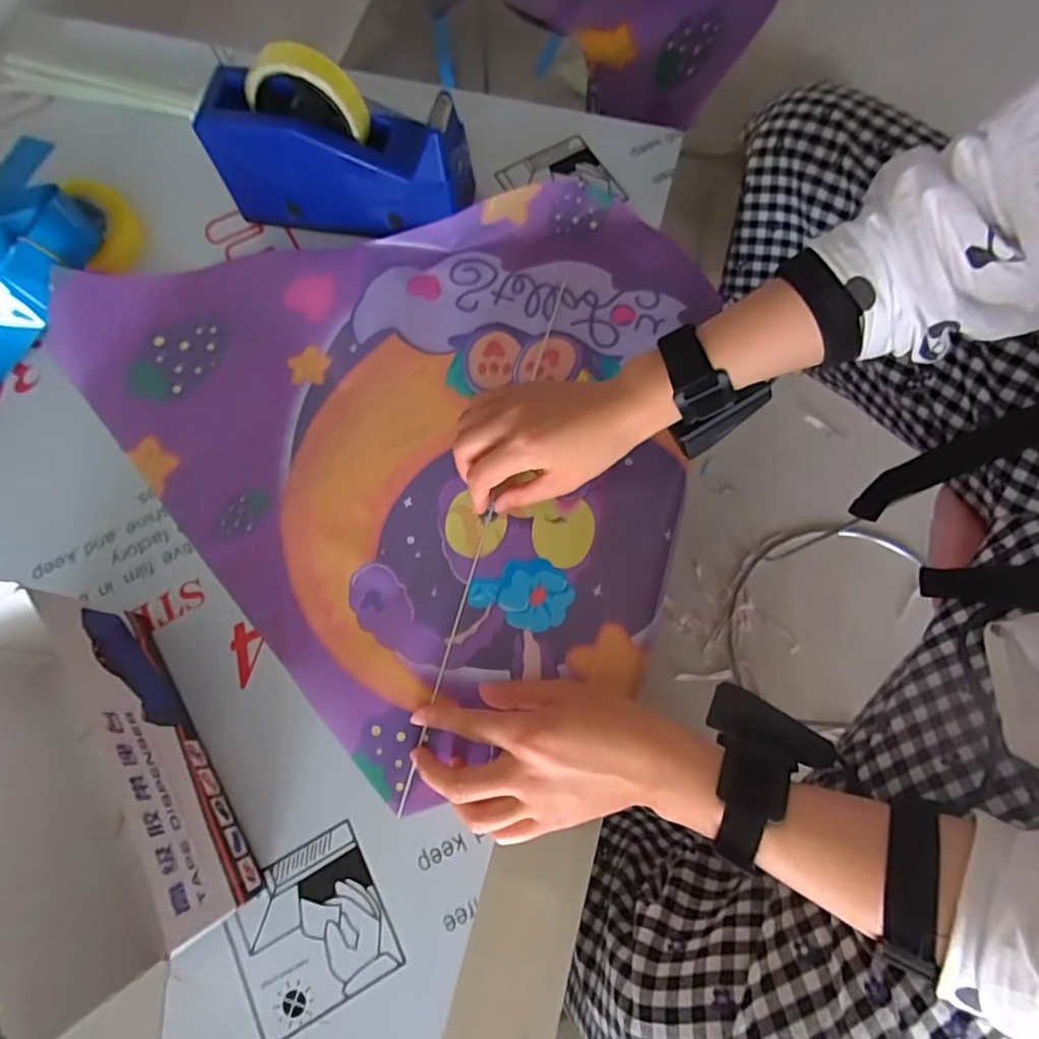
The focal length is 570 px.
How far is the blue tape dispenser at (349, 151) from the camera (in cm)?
46.4
